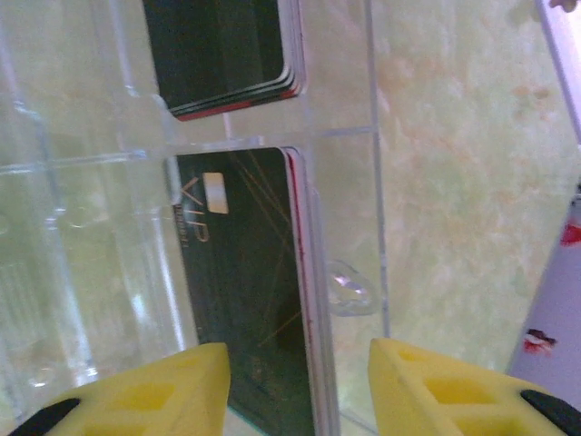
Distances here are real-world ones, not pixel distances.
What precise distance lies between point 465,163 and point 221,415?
285mm

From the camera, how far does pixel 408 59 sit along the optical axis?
24.0 centimetres

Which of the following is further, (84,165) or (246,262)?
(84,165)

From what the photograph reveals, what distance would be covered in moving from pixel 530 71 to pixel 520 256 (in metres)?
0.193

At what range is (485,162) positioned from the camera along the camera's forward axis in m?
0.317

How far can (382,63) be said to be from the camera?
0.227 meters

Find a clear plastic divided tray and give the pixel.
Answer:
[91, 227]

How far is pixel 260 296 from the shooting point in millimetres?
87

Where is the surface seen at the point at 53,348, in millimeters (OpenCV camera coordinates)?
(-96, 52, 140)

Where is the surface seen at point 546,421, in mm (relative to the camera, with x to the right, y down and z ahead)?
(40, 32, 55)

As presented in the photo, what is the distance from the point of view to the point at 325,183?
211 millimetres

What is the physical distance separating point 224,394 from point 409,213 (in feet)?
0.686

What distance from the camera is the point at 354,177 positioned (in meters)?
0.224

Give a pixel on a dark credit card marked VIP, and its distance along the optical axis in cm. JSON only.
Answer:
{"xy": [245, 272], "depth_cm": 8.9}

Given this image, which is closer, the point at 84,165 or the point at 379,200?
the point at 84,165

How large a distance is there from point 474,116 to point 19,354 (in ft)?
1.099

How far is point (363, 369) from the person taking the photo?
0.831ft

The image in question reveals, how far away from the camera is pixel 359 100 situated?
0.718ft

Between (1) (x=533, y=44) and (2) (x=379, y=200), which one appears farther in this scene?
(1) (x=533, y=44)
